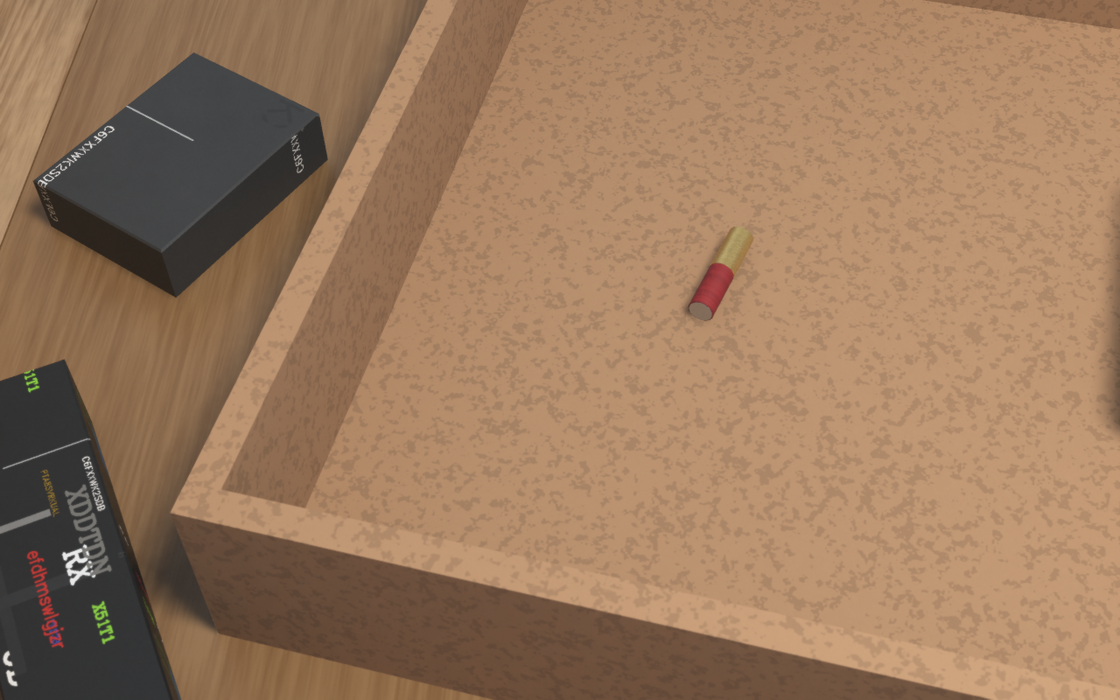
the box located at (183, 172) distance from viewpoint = 615 mm
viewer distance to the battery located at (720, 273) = 595 mm
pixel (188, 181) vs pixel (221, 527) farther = Pixel (188, 181)
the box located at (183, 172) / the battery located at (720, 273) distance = 219 mm
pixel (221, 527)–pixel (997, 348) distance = 301 mm
